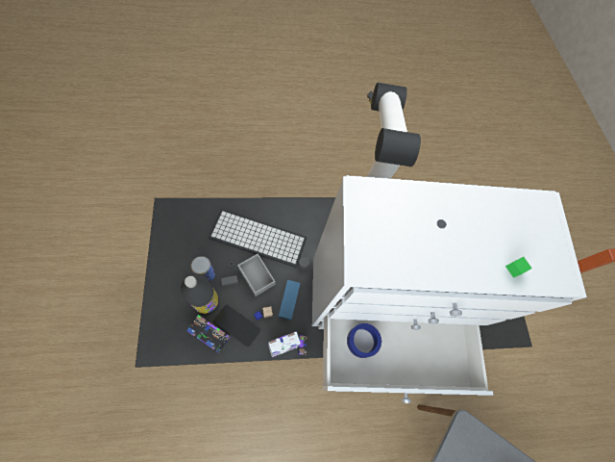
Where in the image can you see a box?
(209, 333)

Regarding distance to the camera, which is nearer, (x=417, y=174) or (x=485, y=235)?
(x=485, y=235)

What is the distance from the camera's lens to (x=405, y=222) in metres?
0.820

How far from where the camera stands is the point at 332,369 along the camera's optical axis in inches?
45.04

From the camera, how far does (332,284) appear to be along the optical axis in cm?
92.0

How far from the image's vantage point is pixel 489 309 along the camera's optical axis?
90.7cm

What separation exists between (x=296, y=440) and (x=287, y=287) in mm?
990

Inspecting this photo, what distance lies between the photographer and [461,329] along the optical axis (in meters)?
1.231

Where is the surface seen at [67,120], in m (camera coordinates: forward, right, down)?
(2.415, -1.588, -0.729)

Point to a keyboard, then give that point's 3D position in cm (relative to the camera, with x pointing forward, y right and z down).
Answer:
(258,238), at (141.7, -19.2, 2.8)

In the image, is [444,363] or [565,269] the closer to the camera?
[565,269]

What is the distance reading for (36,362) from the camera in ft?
6.119

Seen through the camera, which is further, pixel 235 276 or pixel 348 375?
pixel 235 276

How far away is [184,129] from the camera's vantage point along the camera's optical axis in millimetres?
2479

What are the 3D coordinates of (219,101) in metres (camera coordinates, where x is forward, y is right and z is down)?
(2.595, -0.626, -0.920)

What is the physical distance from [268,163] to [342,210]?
1.696m

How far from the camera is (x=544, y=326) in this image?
2200 millimetres

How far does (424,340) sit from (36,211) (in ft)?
7.416

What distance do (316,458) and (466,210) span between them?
61.82 inches

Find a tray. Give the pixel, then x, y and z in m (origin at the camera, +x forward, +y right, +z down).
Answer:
(257, 274), at (1.373, -0.190, 0.165)
